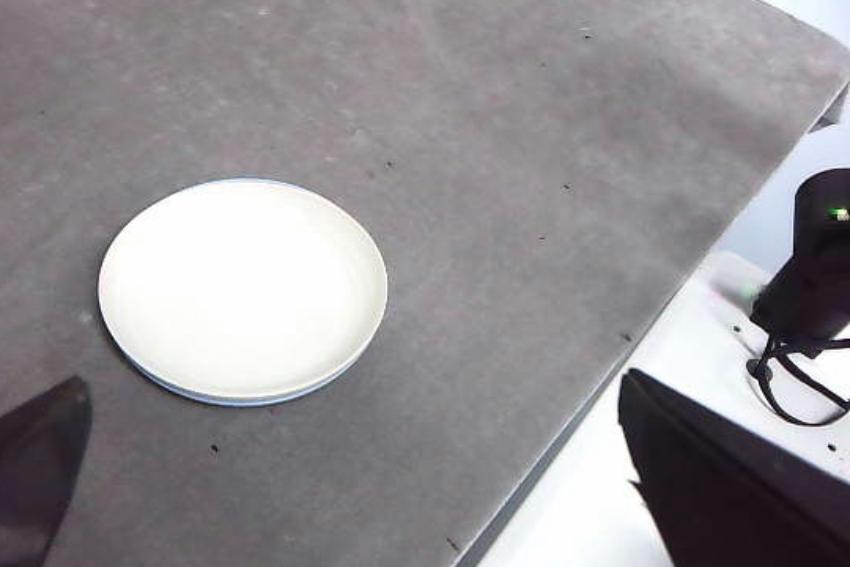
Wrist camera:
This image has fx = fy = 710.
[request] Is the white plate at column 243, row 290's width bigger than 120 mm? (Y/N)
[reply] Y
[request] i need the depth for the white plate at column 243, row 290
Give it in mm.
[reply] 534 mm or so.
